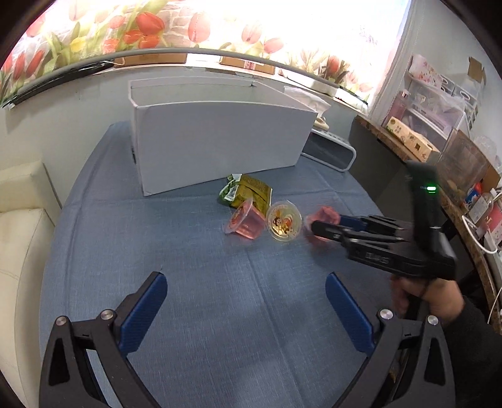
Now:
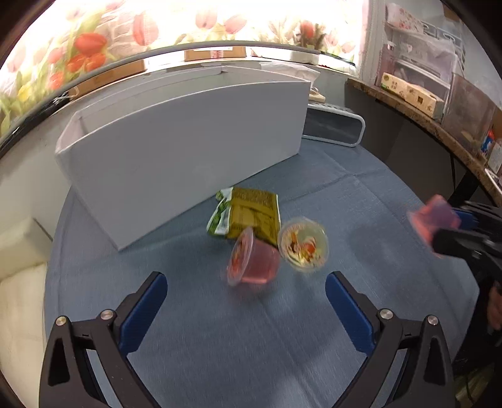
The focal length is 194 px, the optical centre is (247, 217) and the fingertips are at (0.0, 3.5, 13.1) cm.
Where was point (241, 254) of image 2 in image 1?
[241, 213]
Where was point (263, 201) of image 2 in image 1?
[261, 188]
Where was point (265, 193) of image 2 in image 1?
[263, 184]
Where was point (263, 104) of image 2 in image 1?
[278, 122]
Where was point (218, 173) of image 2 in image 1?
[230, 163]
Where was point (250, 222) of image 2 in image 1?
[250, 197]
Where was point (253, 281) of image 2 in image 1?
[243, 235]
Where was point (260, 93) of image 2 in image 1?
[279, 114]
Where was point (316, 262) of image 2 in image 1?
[290, 234]
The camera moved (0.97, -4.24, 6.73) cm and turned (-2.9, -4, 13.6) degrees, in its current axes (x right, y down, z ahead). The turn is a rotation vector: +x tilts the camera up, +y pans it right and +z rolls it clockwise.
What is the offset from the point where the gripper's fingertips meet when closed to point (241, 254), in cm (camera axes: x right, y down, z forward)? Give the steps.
In image 1: (241, 213)
Lens distortion: small
Without the rotation = (241, 213) rotated by (2.9, 4, -13.6) degrees = (252, 203)
Disparity in y = 203 − 254 = -51 px
Pixels from centre = 203 − 217 = -14 px
Depth = (focal length × move down − pixels from centre × move ahead) / disparity = (194 × (-4.24) − (-14) × 6.73) / (-51) = (-822.56 − (-94.22)) / (-51) = -728.34 / (-51) = 14.3 cm
Right of the camera = (x − centre x) × depth / focal length = (241 − 247) × 14.3 / 194 = -0.4 cm
Down from the camera = (y − centre y) × depth / focal length = (254 − 217) × 14.3 / 194 = 2.7 cm
Offset = (right, down, depth) − fingertips = (-0.4, 2.7, 14.3) − (0.0, 3.5, 13.1) = (-0.4, -0.8, 1.2) cm
Between the fingers? maybe
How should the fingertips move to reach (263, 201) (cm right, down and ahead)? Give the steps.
In image 1: (261, 188)
Lens distortion: small
Without the rotation = (261, 188) rotated by (2.9, 4, -13.6) degrees = (266, 174)
Disparity in y = 174 − 201 = -27 px
Pixels from centre = 174 − 217 = -43 px
Depth = (focal length × move down − pixels from centre × move ahead) / disparity = (194 × (-4.24) − (-43) × 6.73) / (-27) = (-822.56 − (-289.39)) / (-27) = -533.17 / (-27) = 19.7 cm
Right of the camera = (x − centre x) × depth / focal length = (263 − 247) × 19.7 / 194 = 1.6 cm
Down from the camera = (y − centre y) × depth / focal length = (201 − 217) × 19.7 / 194 = -1.6 cm
Offset = (right, down, depth) − fingertips = (1.6, -1.6, 19.7) − (0.0, 3.5, 13.1) = (1.6, -5.1, 6.6) cm
Between the fingers? no
